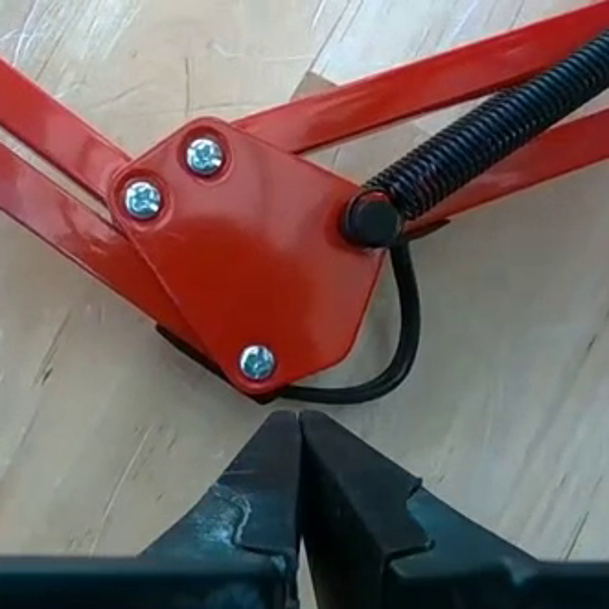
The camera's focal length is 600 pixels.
What gripper opening do I need for the red joint plate seen at x=267, y=282 (meters)? Reply in plain English.
=> Just about 0.04 meters.
How far away from the viewer does the black coil spring sit (meters)? Reply in plain English.
=> 0.11 meters from the camera.
I'd like the distance from the camera to the red joint plate seen at x=267, y=282. (in meters) Reply in plain English.
=> Approximately 0.11 meters.
